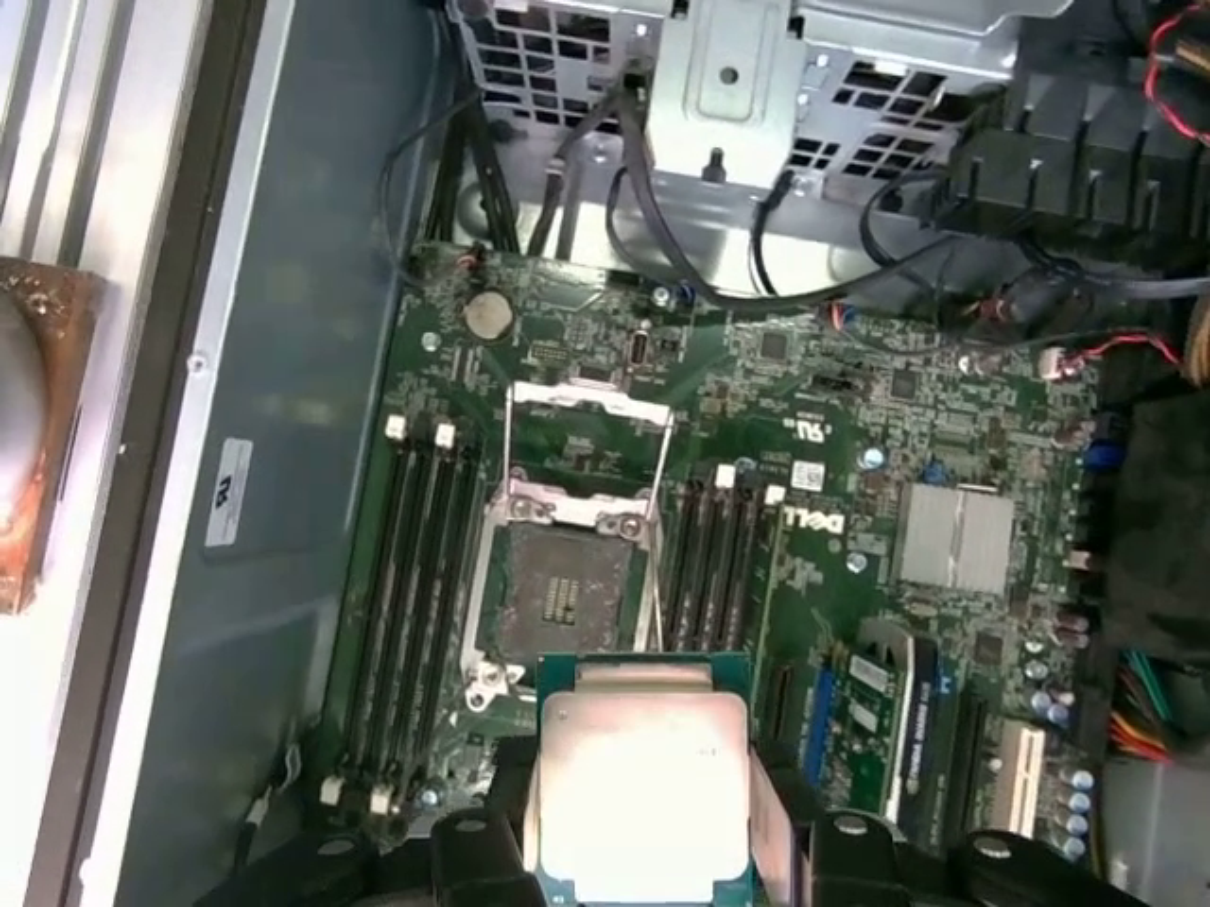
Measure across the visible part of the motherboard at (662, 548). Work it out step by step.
Real span ~ 30.3 cm
Endpoints: (356, 540), (1067, 560)
Span in the image = sqrt((1067 - 356)**2 + (560 - 540)**2) = 711 px
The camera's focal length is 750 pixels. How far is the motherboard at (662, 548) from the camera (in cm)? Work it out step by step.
Distance from the camera = focal length * real span / span in the image = 750 * 30.3 / 711 = 32.0 cm
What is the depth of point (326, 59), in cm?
20.7
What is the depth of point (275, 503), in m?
0.239
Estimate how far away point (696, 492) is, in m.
0.314
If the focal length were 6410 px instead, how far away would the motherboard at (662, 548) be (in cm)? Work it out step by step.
Distance from the camera = focal length * real span / span in the image = 6410 * 30.3 / 711 = 273.2 cm
